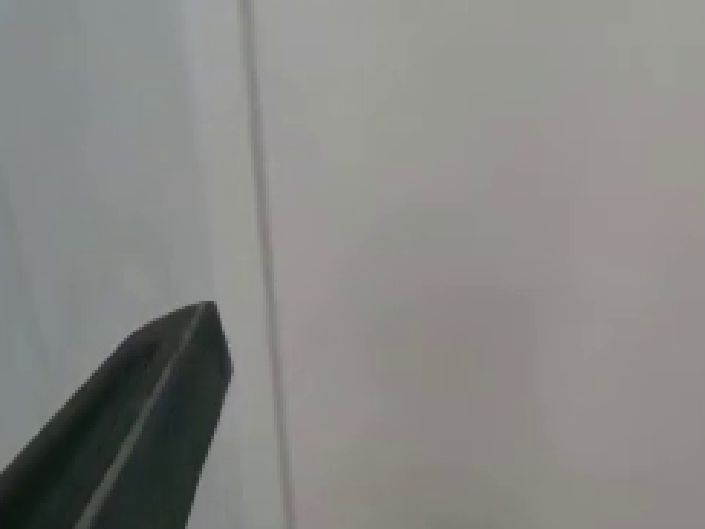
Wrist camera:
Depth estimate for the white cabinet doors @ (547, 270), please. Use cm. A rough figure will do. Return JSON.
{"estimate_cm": 59}
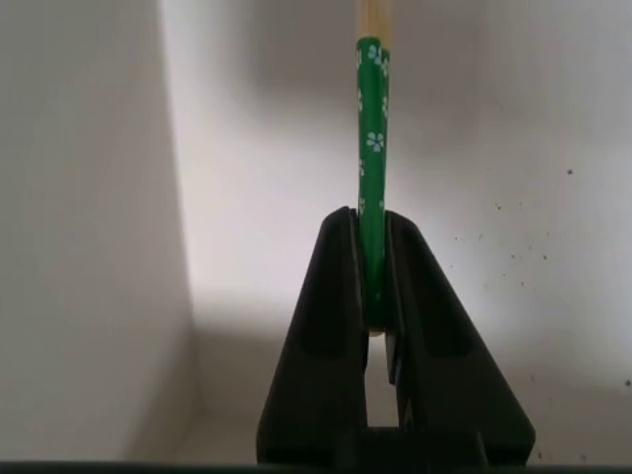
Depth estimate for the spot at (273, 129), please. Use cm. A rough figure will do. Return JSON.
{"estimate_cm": 18}
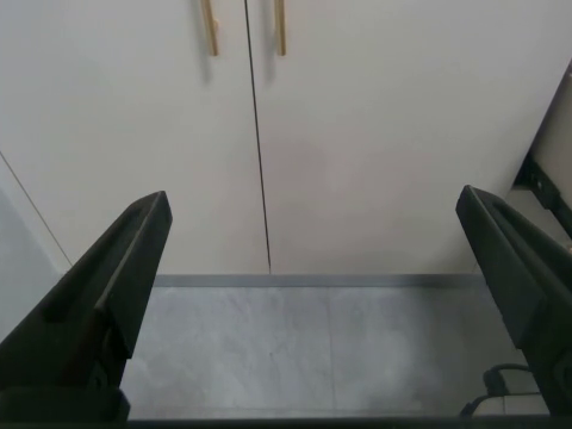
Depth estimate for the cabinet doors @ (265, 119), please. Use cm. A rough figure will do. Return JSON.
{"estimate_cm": 55}
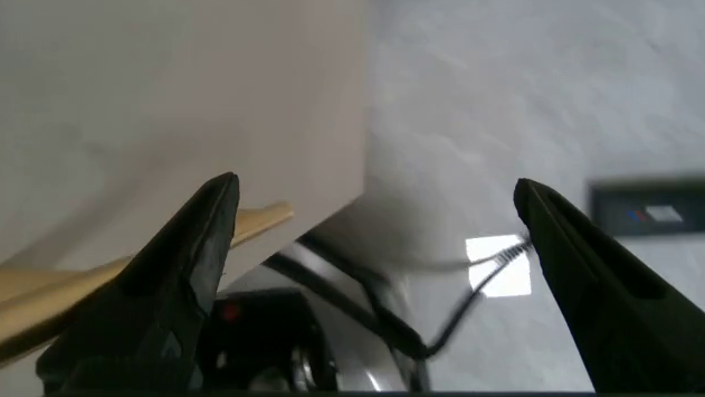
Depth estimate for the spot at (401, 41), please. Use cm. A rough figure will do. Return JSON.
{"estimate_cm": 72}
